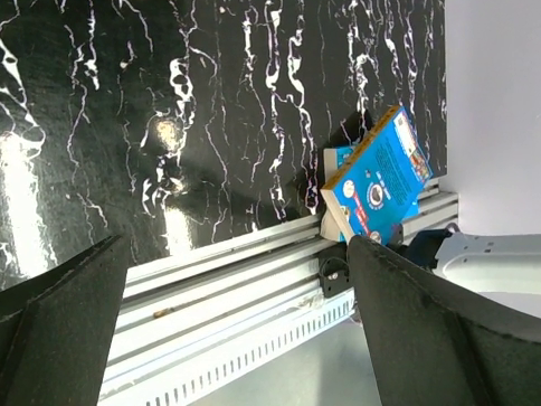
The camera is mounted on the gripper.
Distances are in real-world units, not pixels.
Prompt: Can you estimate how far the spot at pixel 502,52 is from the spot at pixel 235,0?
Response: About 0.522 metres.

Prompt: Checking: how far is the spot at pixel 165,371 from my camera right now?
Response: About 0.465 metres.

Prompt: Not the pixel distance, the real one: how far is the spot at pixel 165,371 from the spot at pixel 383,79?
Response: About 0.518 metres.

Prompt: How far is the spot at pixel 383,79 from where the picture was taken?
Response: About 0.681 metres.

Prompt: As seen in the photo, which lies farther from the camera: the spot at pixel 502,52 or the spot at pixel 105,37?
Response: The spot at pixel 502,52.

